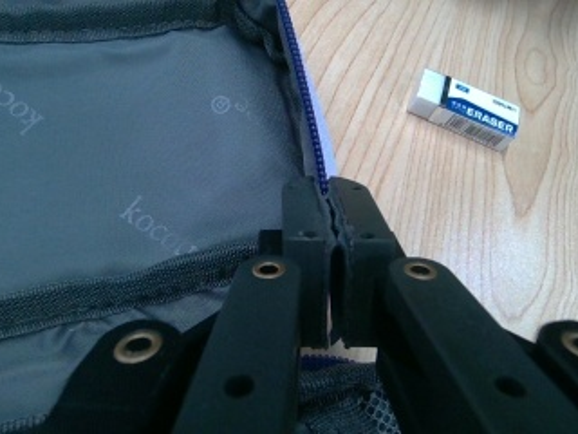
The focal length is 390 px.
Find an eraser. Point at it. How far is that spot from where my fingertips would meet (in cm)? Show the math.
Where the fingertips would meet: at (331, 224), depth ≈ 11.2 cm
Eraser: at (459, 107), depth ≈ 15.5 cm
Ahead = object depth - fingertip depth = 15.5 - 11.2 = 4.3 cm
Right of the fingertips ≈ 5.5 cm
Down from the fingertips ≈ -4.5 cm
Distance = √(ahead² + right² + down²) = √(4.3² + 5.5² + (-4.5)²) = 8.3 cm
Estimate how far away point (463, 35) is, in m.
0.19
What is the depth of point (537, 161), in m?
0.17
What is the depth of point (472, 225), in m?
0.15
